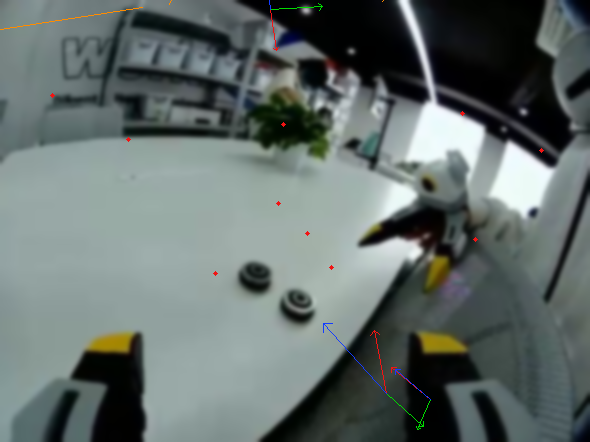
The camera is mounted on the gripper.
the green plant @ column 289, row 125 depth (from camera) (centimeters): 91
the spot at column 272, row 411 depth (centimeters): 16
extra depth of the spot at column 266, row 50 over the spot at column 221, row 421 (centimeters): 225
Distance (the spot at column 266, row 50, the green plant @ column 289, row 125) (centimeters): 229
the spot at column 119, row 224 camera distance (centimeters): 33
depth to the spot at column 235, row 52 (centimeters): 255
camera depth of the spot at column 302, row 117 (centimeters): 90
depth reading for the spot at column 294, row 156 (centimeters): 98
